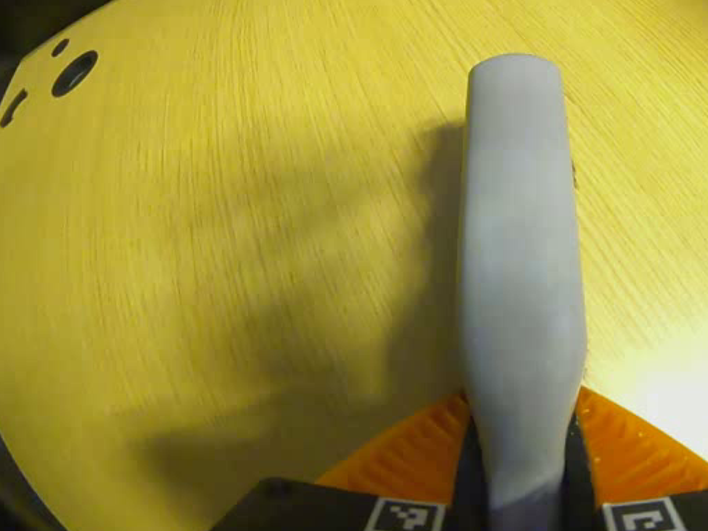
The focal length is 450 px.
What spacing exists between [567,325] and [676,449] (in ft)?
0.16

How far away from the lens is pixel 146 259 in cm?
20.1

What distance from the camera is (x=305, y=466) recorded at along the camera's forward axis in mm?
155

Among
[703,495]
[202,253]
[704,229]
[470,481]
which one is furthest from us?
[202,253]

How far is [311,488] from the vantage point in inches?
3.40

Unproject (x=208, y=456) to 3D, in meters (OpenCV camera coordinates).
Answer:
(-0.070, 0.091, 0.167)

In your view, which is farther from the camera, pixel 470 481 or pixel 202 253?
pixel 202 253

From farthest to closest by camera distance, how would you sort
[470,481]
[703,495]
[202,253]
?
1. [202,253]
2. [470,481]
3. [703,495]

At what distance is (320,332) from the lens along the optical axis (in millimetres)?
168

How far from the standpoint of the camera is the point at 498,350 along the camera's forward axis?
4.04 inches

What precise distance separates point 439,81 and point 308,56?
0.256 feet

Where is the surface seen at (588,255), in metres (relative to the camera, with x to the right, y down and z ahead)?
(0.086, -0.002, 0.148)

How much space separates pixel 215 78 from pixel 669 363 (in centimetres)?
27.1

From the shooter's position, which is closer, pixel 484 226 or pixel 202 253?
pixel 484 226

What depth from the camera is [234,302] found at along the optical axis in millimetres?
181

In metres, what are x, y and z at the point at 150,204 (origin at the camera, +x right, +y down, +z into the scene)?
(-0.107, -0.028, 0.210)

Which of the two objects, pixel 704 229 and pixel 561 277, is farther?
pixel 704 229

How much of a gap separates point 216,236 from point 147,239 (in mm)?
44

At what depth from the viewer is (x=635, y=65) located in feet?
0.54

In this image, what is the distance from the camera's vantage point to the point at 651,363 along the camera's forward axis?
12.9 cm

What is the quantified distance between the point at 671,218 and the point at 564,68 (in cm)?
9.9

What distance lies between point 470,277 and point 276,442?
11.1 cm

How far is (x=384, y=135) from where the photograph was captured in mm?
186
